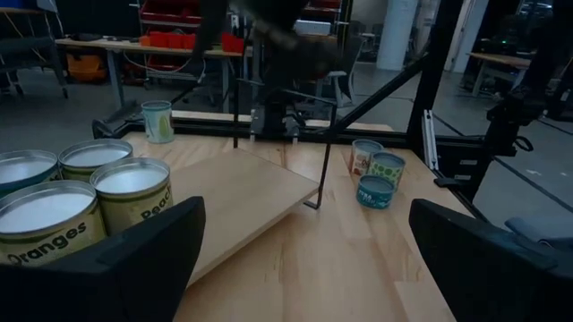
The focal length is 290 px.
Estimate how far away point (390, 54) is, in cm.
481.2
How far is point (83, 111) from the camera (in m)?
3.252
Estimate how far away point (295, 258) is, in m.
0.391
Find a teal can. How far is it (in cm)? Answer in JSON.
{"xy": [374, 193], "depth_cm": 50.5}
